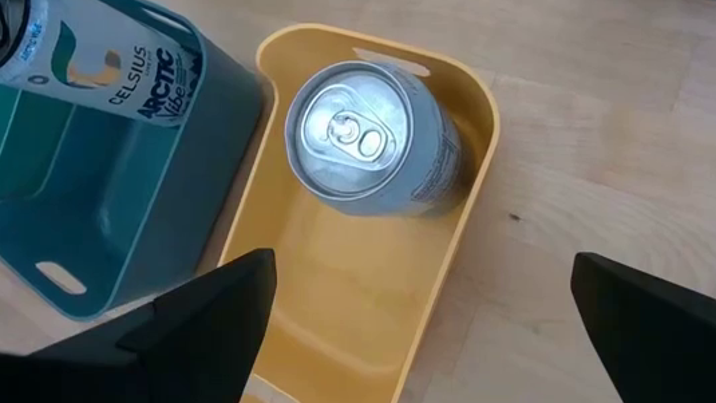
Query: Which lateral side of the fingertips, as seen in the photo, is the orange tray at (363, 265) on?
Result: Left.
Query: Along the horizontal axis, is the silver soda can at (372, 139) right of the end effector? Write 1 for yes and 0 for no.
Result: 0
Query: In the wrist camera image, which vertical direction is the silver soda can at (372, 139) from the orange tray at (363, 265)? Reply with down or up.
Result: Up.
